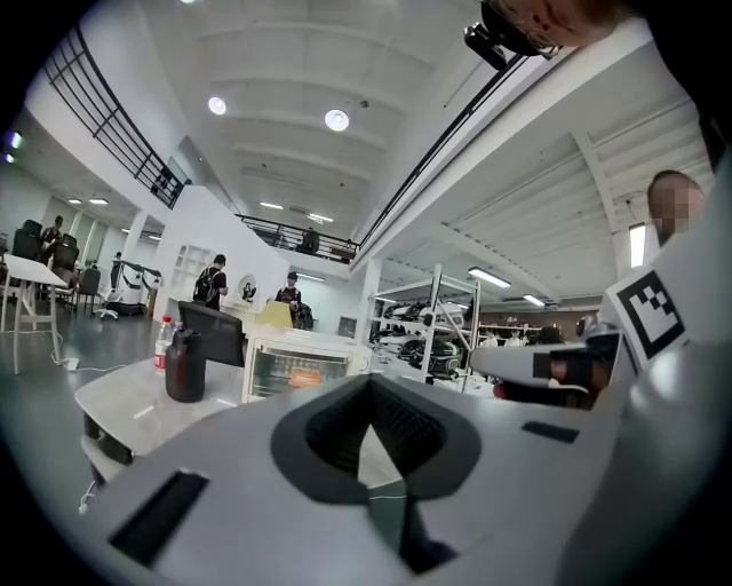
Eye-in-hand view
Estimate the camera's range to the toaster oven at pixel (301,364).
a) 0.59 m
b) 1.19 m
a) 0.59 m
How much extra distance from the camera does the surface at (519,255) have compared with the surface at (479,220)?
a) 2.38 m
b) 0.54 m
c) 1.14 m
b) 0.54 m
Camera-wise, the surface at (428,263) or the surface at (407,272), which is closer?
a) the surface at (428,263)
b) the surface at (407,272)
a) the surface at (428,263)
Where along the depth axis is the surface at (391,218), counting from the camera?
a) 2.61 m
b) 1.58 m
a) 2.61 m
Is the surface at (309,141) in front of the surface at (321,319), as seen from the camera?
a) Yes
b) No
a) Yes
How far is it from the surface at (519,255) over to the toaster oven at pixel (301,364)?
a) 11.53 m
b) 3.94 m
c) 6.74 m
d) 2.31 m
b) 3.94 m
